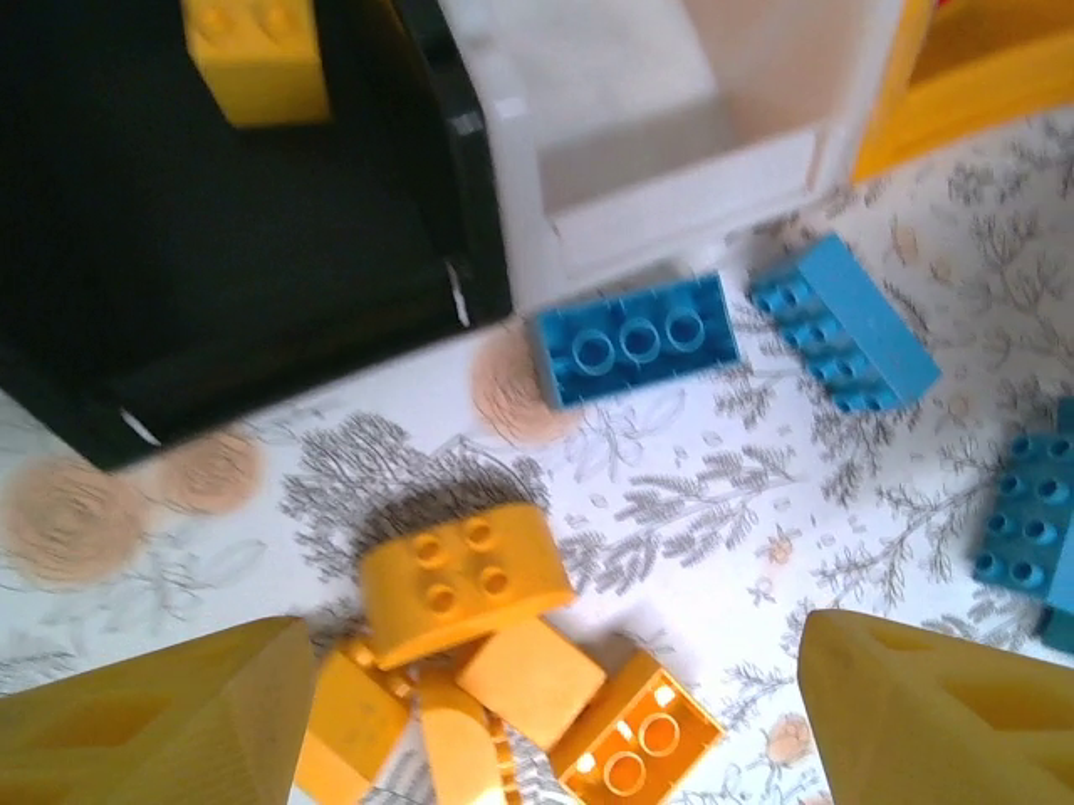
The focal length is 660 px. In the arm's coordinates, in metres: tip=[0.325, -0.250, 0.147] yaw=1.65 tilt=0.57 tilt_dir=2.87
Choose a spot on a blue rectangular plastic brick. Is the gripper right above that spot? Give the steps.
Blue rectangular plastic brick: at (836, 319)
Spot straight below the gripper: (478, 548)
Gap right in the image: about 0.118 m
Gap up in the image: about 0.071 m
Image right, in the arm's axes = (cos(yaw), sin(yaw)) = (cos(1.65), sin(1.65)) = (-0.079, 0.997)
Image up, in the arm's axes = (-sin(yaw), cos(yaw)) = (-0.997, -0.079)
Move = gap right * image right + gap up * image up = 0.118 * (-0.079, 0.997) + 0.071 * (-0.997, -0.079) = (-0.080, 0.112) m
Target = tip + move = (0.325, -0.250) + (-0.080, 0.112) = (0.245, -0.138) m
Distance to move = sqrt((-0.080)^2 + 0.112^2) = 0.138 m
Lined up (within 0.02 m)? 0.138 >= 0.02, so no
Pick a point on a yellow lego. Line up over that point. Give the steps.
Yellow lego: at (445, 586)
Spot straight below the gripper: (478, 548)
Gap right in the image: about -0.011 m
Gap up in the image: about -0.009 m
Image right, in the arm's axes = (cos(yaw), sin(yaw)) = (cos(1.65), sin(1.65)) = (-0.079, 0.997)
Image up, in the arm's axes = (-sin(yaw), cos(yaw)) = (-0.997, -0.079)
Move = gap right * image right + gap up * image up = -0.011 * (-0.079, 0.997) + (-0.009) * (-0.997, -0.079) = (0.010, -0.010) m
Target = tip + move = (0.325, -0.250) + (0.010, -0.010) = (0.335, -0.260) m
Distance to move = sqrt(0.010^2 + (-0.010)^2) = 0.014 m
Lined up already (within 0.02 m)? 0.014 < 0.02, so yes
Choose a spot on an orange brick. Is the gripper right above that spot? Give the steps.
Orange brick: at (527, 671)
Spot straight below the gripper: (478, 548)
Gap right in the image: about 0.016 m
Gap up in the image: about -0.040 m
Image right, in the arm's axes = (cos(yaw), sin(yaw)) = (cos(1.65), sin(1.65)) = (-0.079, 0.997)
Image up, in the arm's axes = (-sin(yaw), cos(yaw)) = (-0.997, -0.079)
Move = gap right * image right + gap up * image up = 0.016 * (-0.079, 0.997) + (-0.040) * (-0.997, -0.079) = (0.039, 0.019) m
Target = tip + move = (0.325, -0.250) + (0.039, 0.019) = (0.364, -0.231) m
Distance to move = sqrt(0.039^2 + 0.019^2) = 0.043 m
Lined up (within 0.02 m)? 0.043 >= 0.02, so no
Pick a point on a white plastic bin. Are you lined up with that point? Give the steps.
White plastic bin: at (658, 126)
Spot straight below the gripper: (478, 548)
Gap right in the image: about 0.068 m
Gap up in the image: about 0.145 m
Image right, in the arm's axes = (cos(yaw), sin(yaw)) = (cos(1.65), sin(1.65)) = (-0.079, 0.997)
Image up, in the arm's axes = (-sin(yaw), cos(yaw)) = (-0.997, -0.079)
Move = gap right * image right + gap up * image up = 0.068 * (-0.079, 0.997) + 0.145 * (-0.997, -0.079) = (-0.150, 0.056) m
Target = tip + move = (0.325, -0.250) + (-0.150, 0.056) = (0.175, -0.194) m
Distance to move = sqrt((-0.150)^2 + 0.056^2) = 0.160 m
Lined up (within 0.02 m)? 0.160 >= 0.02, so no
